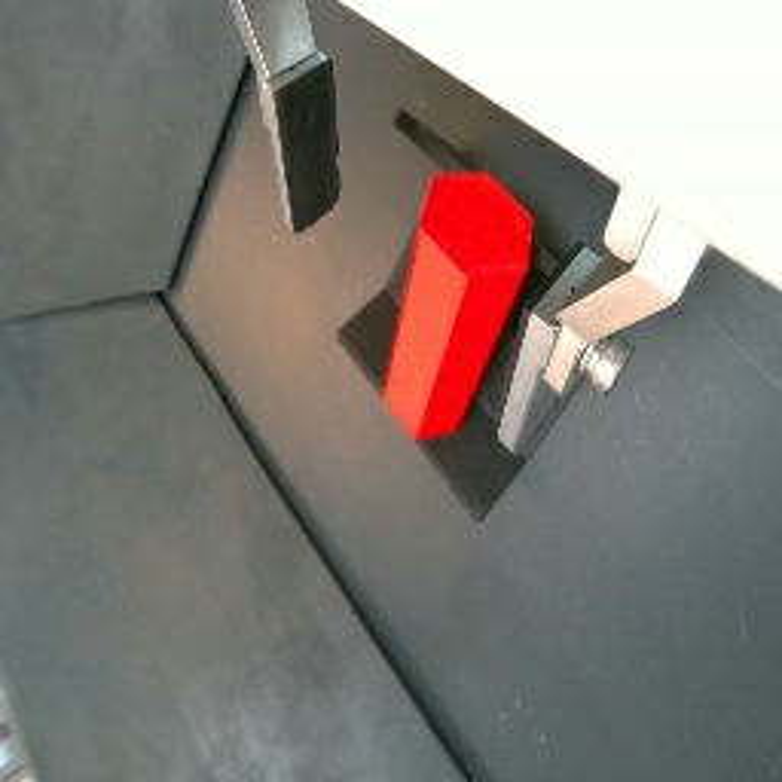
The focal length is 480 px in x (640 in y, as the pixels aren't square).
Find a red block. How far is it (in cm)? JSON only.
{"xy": [475, 242], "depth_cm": 19.0}
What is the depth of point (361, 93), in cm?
31.0
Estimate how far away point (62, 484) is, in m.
0.365
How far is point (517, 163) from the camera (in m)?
0.267
